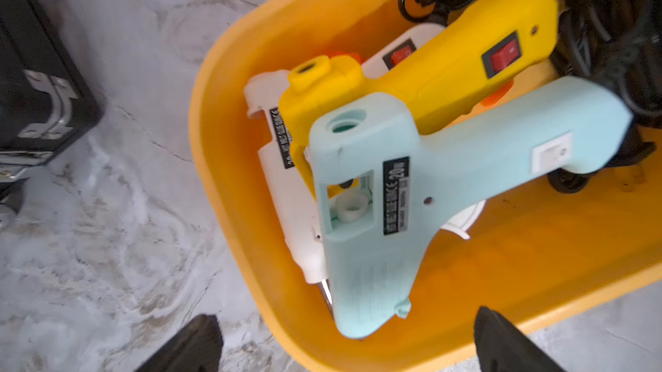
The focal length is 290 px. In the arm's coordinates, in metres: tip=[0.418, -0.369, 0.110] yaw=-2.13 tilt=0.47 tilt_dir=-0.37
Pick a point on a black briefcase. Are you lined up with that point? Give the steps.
Black briefcase: at (16, 104)
Going straight down, the gripper lands at: (351, 303)
Gap right in the image ≈ -0.182 m
Gap up in the image ≈ 0.080 m
Image right, in the arm's axes = (cos(yaw), sin(yaw)) = (cos(-2.13), sin(-2.13)) = (-0.531, -0.848)
Image up, in the arm's axes = (-sin(yaw), cos(yaw)) = (0.848, -0.531)
Move = gap right * image right + gap up * image up = -0.182 * (-0.531, -0.848) + 0.080 * (0.848, -0.531) = (0.164, 0.112) m
New position = tip + move = (0.418, -0.369) + (0.164, 0.112) = (0.582, -0.257) m
Length of the move = sqrt(0.164^2 + 0.112^2) = 0.199 m
Lined up (within 0.02 m)? 0.199 >= 0.02, so no
